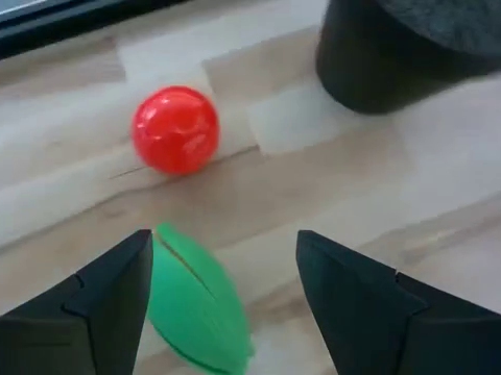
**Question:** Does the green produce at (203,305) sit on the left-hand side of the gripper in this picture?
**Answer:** Yes

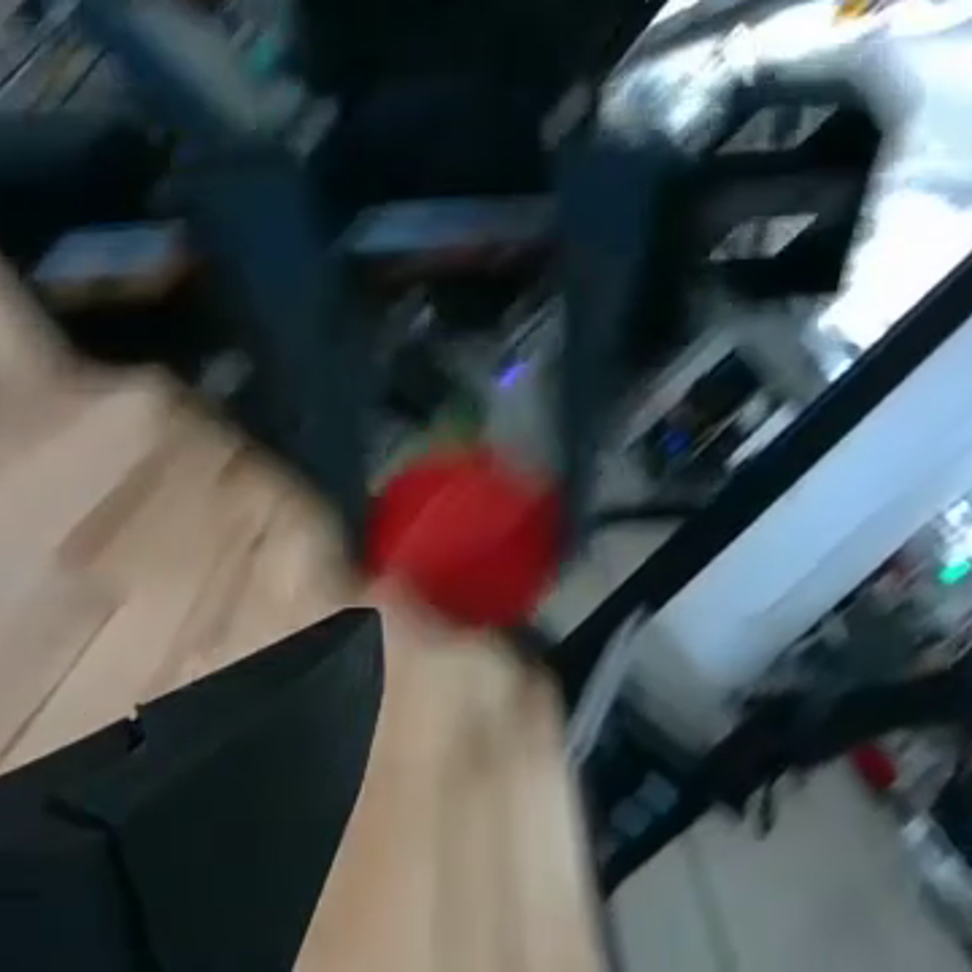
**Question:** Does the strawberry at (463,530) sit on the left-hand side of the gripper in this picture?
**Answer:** Yes

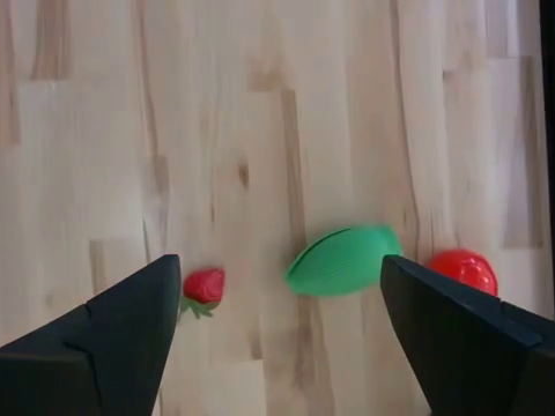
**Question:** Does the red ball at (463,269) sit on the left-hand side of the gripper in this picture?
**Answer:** No

